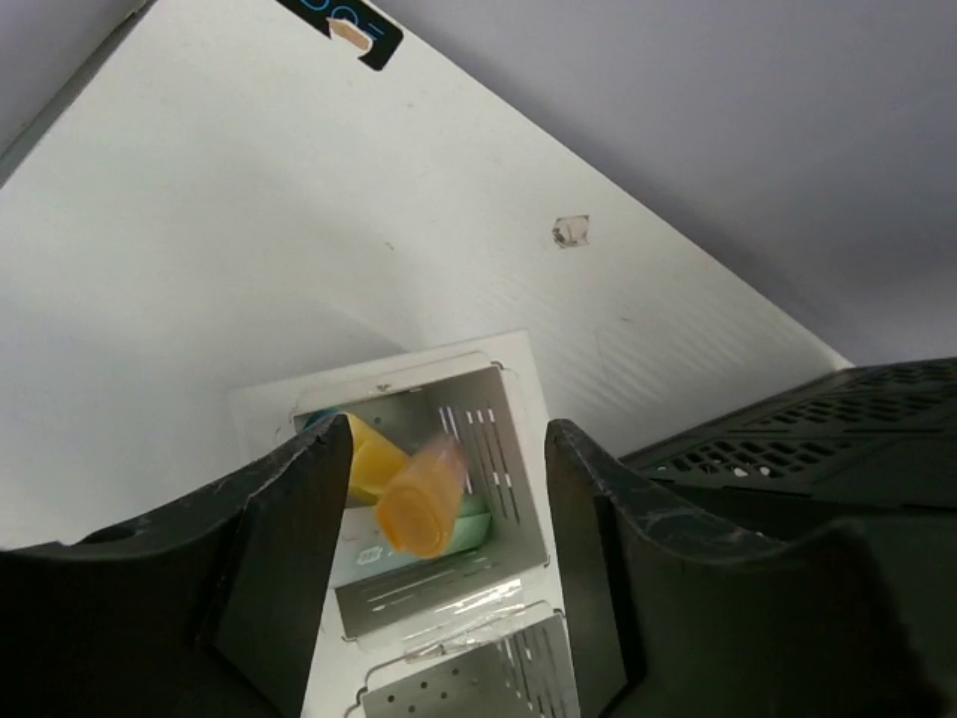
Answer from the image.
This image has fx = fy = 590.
<question>Give the along-axis distance from the fingertip plane to the pale perforated tray near (501, 448). Use cm. A rough figure will do. Don't use digits.</question>
<answer>Four centimetres</answer>
<question>Test item: indicate whether the pale perforated tray near (501, 448) is located left or right of the gripper.</question>
<answer>Right</answer>
<question>What lateral offset do the fingertips have to make up to be aligned with the blurred orange cylinder near (416, 504) (cm)? A rough figure will do. Don't use digits.</question>
<answer>Left one centimetre</answer>
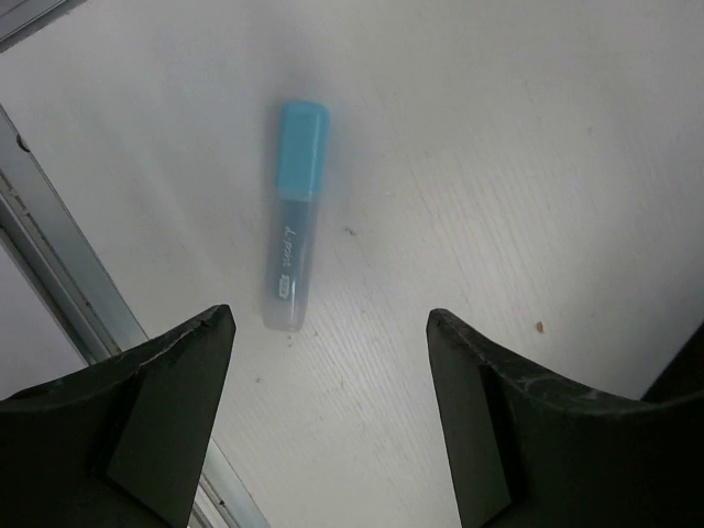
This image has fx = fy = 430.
<question>Give the along-axis distance from the fingertip plane to the blue marker near (293, 220). Use cm. A rough figure will do. Don't use digits.</question>
<answer>Seven centimetres</answer>
<question>Test item: indicate whether the blue marker near (293, 220) is located left or right of the gripper.</question>
<answer>Left</answer>
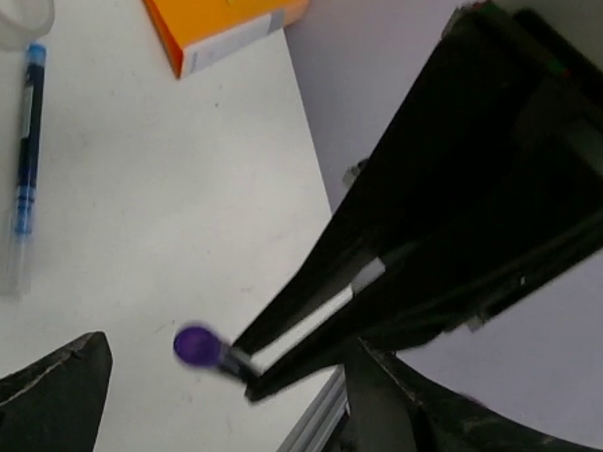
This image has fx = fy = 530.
<question>Give the along-axis distance from the fingertip plane to the orange book near (221, 0). Use cm. A rough figure will do. Don't use digits.</question>
<answer>Forty centimetres</answer>
<question>Test item: indicate whether the blue pen near (26, 135) is located left or right of the gripper.</question>
<answer>Left</answer>
